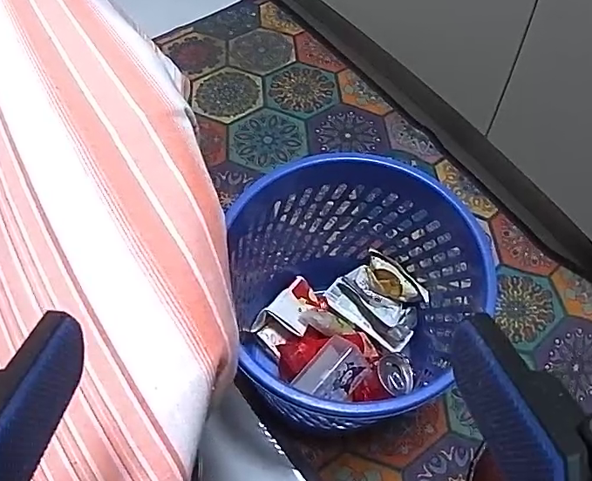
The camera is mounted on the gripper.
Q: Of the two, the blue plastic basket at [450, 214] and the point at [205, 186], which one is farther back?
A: The blue plastic basket at [450, 214], by depth.
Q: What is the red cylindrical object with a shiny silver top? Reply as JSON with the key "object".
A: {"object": "drink can"}
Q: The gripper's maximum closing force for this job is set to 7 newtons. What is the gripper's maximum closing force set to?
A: The maximum closing force is set to 7 newtons.
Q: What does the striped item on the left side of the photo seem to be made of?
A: Fabric
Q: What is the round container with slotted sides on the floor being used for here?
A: Holding rubbish
